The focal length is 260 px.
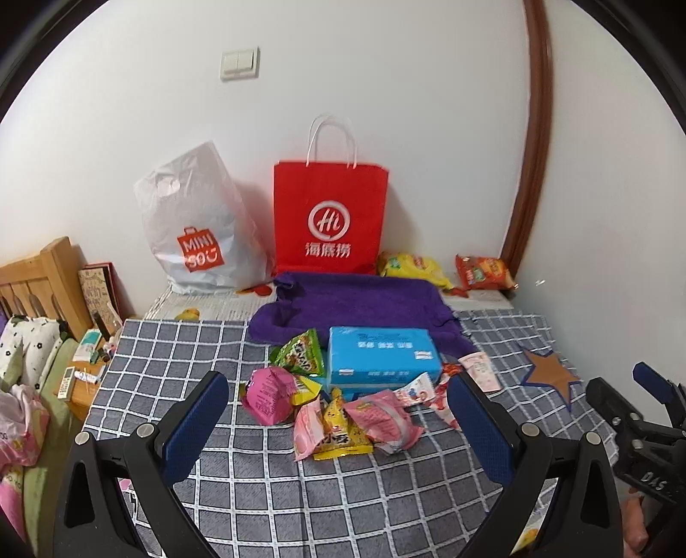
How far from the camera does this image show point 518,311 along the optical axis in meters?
0.557

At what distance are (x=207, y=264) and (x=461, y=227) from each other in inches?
25.66

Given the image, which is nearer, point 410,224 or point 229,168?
point 229,168

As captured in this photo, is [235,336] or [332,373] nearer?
[332,373]

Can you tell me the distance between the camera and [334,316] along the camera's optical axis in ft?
1.636

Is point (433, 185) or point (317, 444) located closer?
point (317, 444)

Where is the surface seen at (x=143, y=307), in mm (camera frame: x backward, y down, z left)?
(-694, 35, 638)

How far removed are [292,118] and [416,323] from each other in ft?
1.664

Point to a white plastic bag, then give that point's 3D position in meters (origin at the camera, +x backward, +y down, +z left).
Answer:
[202,228], at (-0.444, -0.132, 0.260)

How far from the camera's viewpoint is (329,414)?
10.95 inches

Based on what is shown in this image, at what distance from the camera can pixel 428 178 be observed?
58.6 cm

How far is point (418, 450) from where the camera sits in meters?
0.269

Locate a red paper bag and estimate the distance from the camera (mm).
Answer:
[330, 219], 520 mm

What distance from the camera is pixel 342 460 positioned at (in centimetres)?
26.0

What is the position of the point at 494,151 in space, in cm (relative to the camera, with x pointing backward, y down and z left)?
(-54.6, -39.7, -42.4)

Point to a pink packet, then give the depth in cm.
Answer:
(269,393), 27.6 cm

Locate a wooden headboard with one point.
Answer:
(47,275)

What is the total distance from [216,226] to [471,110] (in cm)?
66.4

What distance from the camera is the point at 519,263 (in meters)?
0.685

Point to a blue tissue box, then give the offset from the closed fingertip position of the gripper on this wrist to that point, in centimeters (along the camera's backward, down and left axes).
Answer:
(384, 355), offset (-21.2, 4.3, -6.1)

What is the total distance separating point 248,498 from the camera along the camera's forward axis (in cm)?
21.0

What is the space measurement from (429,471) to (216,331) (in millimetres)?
391

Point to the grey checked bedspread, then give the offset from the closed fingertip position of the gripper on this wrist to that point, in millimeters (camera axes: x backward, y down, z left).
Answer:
(172, 356), offset (-233, 63, 273)
